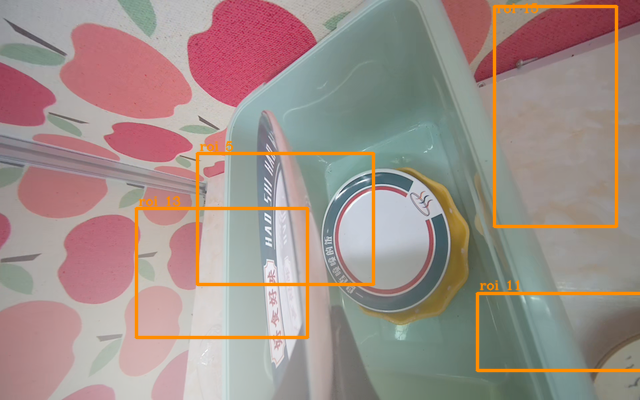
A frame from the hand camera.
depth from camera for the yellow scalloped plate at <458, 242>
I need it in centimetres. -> 27 cm
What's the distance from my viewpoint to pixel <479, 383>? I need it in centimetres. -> 25 cm
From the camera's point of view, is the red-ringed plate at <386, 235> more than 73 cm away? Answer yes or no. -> no
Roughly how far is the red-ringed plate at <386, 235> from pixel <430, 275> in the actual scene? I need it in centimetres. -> 7 cm
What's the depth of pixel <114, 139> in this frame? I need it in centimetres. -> 46 cm
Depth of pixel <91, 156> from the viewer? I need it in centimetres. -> 51 cm
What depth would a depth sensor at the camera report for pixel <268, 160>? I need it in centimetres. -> 15 cm
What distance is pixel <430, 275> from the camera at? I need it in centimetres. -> 27 cm
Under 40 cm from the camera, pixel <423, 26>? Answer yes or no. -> yes
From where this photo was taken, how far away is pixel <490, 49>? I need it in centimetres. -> 28 cm
